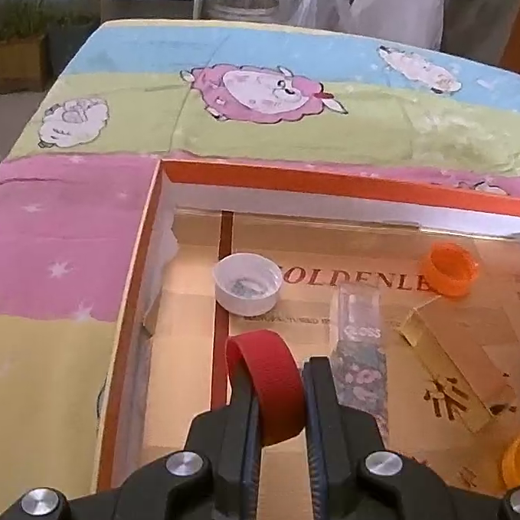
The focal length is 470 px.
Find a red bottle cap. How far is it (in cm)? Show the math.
Position in the image: (265, 390)
Opposite edges: (243, 333), (296, 436)
Size in the image = √((296 − 243)² + (436 − 333)²) = 116 px
Physical size ≈ 2.8 cm
Depth = focal length × physical size ÷ size in the image = 470 × 2.8 ÷ 116 = 11.3 cm
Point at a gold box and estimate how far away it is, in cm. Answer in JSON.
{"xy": [458, 367], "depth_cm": 18.2}
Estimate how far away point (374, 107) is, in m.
0.377
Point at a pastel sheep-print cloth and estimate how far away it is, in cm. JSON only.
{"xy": [290, 129], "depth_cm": 33.3}
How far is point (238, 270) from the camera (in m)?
0.212
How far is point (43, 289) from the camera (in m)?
0.201
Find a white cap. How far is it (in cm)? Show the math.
Position in the image: (248, 282)
Opposite edges: (214, 285), (282, 285)
Size in the image = 282 − 214 = 68 px
Physical size ≈ 3.0 cm
Depth = focal length × physical size ÷ size in the image = 470 × 3.0 ÷ 68 = 20.7 cm
